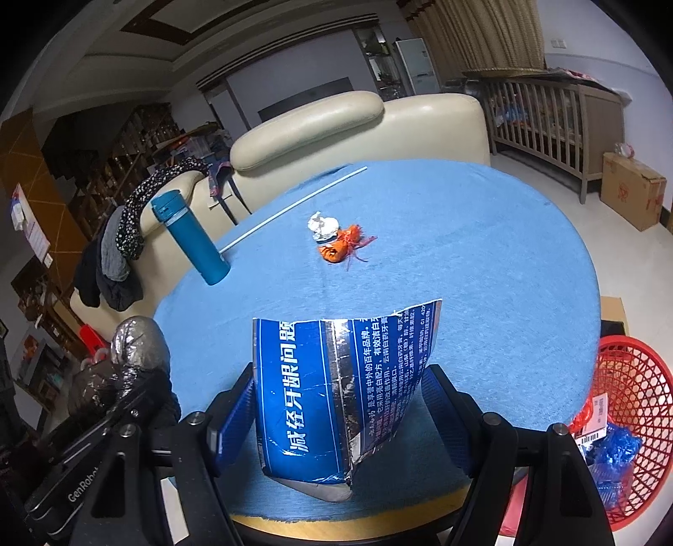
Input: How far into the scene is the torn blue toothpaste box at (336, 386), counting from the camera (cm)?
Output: 9.3
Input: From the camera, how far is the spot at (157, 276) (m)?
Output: 0.983
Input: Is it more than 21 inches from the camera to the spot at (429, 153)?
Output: yes
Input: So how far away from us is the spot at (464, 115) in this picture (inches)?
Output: 24.5
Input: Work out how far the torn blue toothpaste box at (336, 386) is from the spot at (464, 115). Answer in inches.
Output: 36.0
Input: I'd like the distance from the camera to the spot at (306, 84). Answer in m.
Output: 3.303
